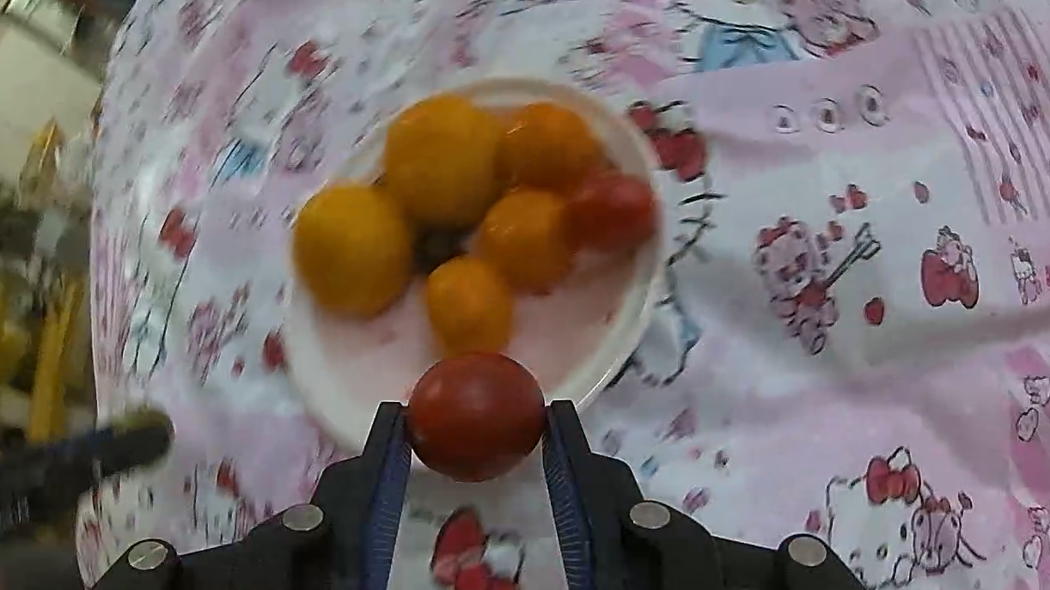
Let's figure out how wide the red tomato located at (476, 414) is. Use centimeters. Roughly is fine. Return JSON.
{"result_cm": 3}
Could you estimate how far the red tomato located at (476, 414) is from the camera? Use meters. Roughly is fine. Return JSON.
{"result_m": 0.11}
